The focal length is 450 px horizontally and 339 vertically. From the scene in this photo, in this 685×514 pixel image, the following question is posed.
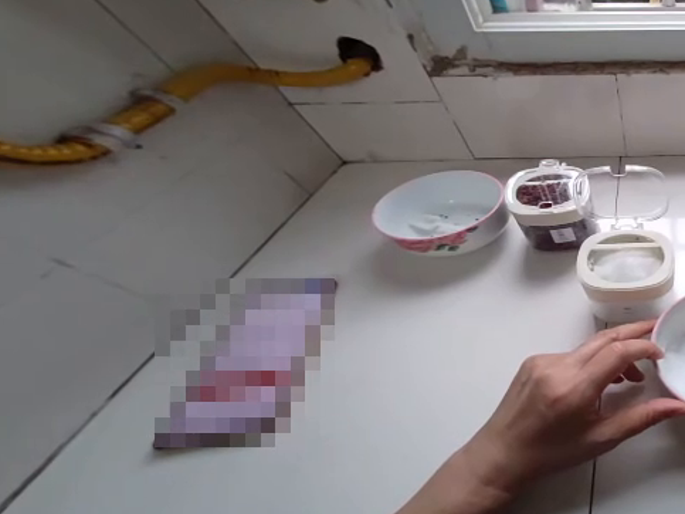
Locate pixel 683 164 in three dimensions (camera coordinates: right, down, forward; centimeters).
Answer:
(33.2, -13.4, 43.5)

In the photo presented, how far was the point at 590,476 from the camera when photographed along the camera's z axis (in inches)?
11.66

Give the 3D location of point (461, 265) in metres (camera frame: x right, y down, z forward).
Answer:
(0.090, 0.018, 0.491)

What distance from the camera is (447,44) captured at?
0.488 metres

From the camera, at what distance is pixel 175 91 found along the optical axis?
1.742 feet

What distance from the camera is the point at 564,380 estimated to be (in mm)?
261

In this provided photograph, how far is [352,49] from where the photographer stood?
52.7 centimetres

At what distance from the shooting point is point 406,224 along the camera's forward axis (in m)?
0.532

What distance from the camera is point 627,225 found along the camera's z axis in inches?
12.92

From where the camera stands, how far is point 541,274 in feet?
1.397

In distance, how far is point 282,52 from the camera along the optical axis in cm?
56.9

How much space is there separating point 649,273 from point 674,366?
9.5 centimetres

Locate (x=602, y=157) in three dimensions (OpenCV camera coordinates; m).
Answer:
(0.258, -0.156, 0.513)
